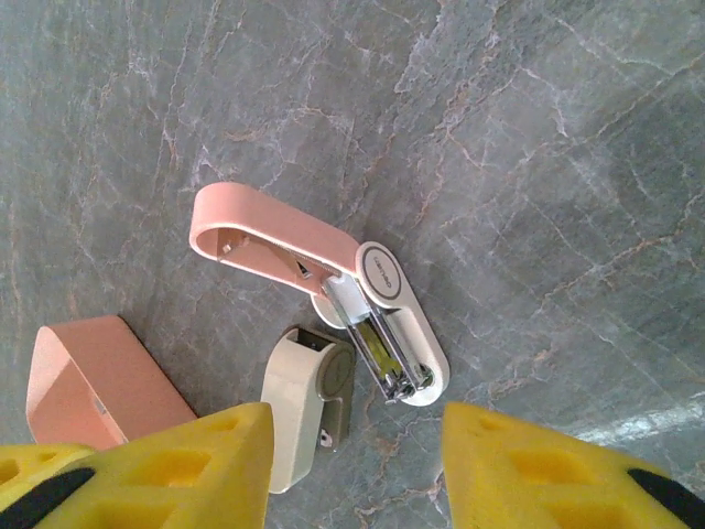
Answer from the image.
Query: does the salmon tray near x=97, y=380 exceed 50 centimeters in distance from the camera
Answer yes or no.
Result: no
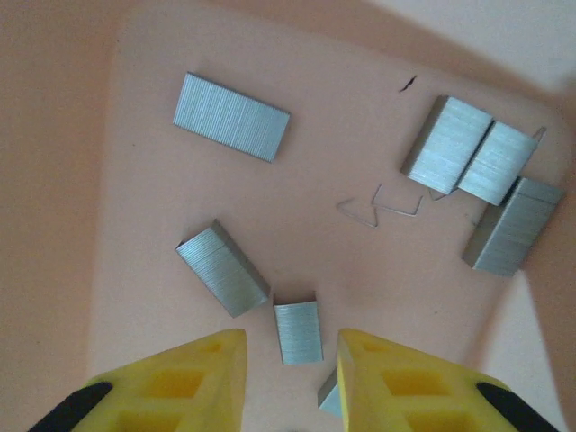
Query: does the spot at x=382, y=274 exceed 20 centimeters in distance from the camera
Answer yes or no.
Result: no
